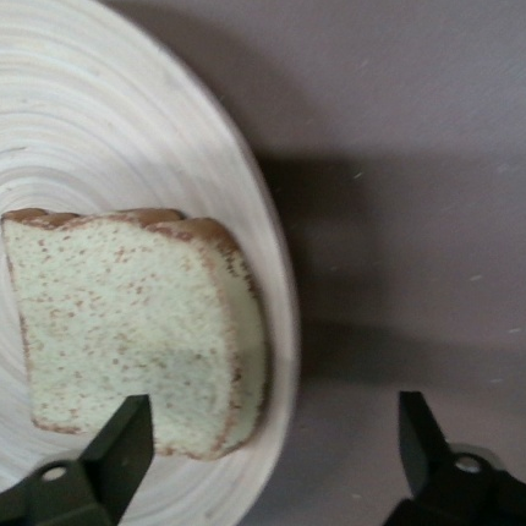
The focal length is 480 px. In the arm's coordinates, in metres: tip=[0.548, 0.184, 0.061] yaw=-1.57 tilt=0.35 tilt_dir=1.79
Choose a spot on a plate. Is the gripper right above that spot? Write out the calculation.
Plate: pixel (59, 111)
Going straight down, the gripper lands at: (301, 370)
Gap right in the image ~ -0.125 m
Gap up in the image ~ 0.106 m
Image right, in the arm's axes = (cos(yaw), sin(yaw)) = (cos(-1.57), sin(-1.57)) = (0.001, -1.000)
Image up, in the arm's axes = (-sin(yaw), cos(yaw)) = (1.000, 0.001)
Move = gap right * image right + gap up * image up = -0.125 * (0.001, -1.000) + 0.106 * (1.000, 0.001) = (0.106, 0.125) m
Goal = tip + move = (0.548, 0.184) + (0.106, 0.125) = (0.654, 0.309) m
Length of the move = sqrt(0.106**2 + 0.125**2) = 0.164 m
Lined up (within 0.02 m)? 0.164 >= 0.02, so no
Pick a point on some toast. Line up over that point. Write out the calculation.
Toast: pixel (133, 329)
Going straight down, the gripper lands at: (301, 370)
Gap right in the image ~ -0.078 m
Gap up in the image ~ 0.010 m
Image right, in the arm's axes = (cos(yaw), sin(yaw)) = (cos(-1.57), sin(-1.57)) = (0.001, -1.000)
Image up, in the arm's axes = (-sin(yaw), cos(yaw)) = (1.000, 0.001)
Move = gap right * image right + gap up * image up = -0.078 * (0.001, -1.000) + 0.010 * (1.000, 0.001) = (0.010, 0.078) m
Goal = tip + move = (0.548, 0.184) + (0.010, 0.078) = (0.558, 0.262) m
Length of the move = sqrt(0.010**2 + 0.078**2) = 0.079 m
Already lined up (within 0.02 m)? 0.079 >= 0.02, so no
